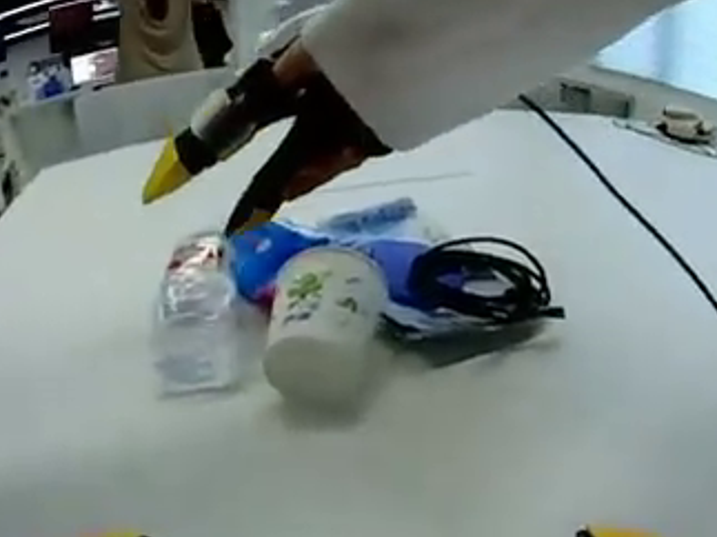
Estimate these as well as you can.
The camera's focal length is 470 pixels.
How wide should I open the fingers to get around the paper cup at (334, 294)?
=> It measures about 0.061 meters.
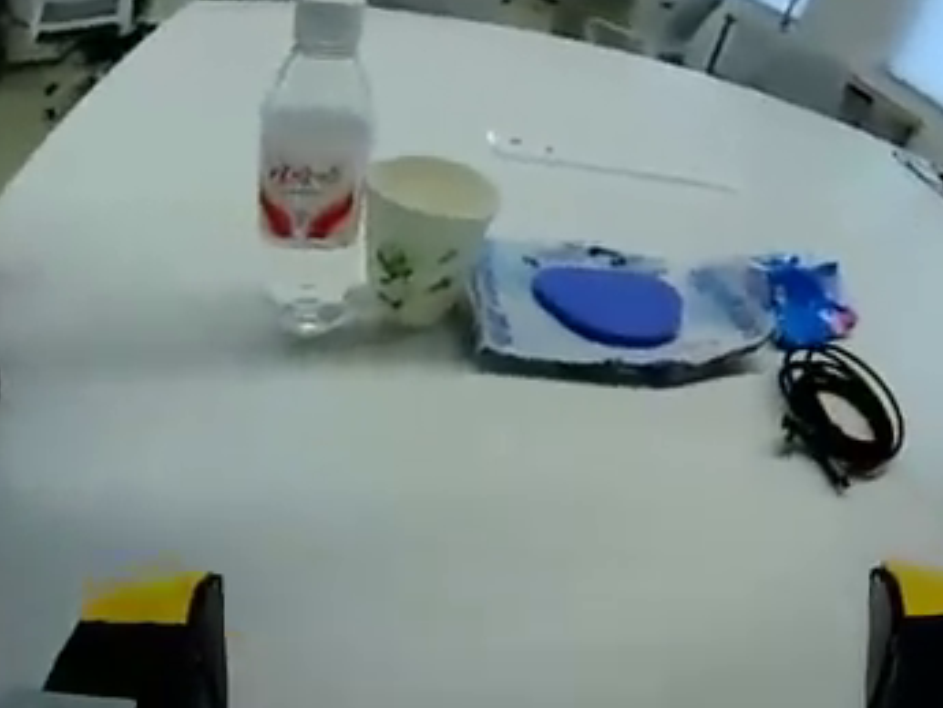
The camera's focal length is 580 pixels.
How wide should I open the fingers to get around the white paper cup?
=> It measures about 0.061 meters.
